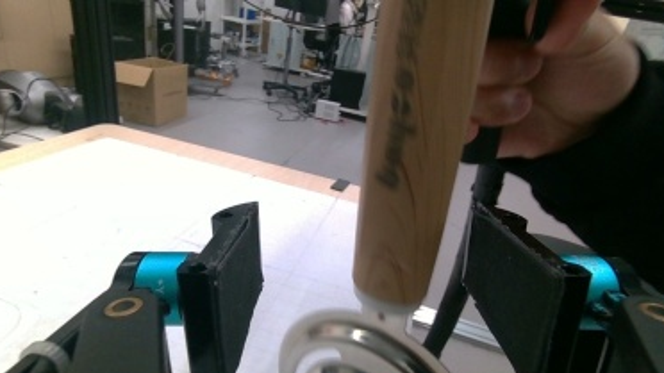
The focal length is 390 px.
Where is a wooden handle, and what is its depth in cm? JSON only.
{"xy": [432, 31], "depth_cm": 6.6}
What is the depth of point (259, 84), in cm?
410.9
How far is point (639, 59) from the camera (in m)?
0.181
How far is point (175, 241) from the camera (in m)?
0.397
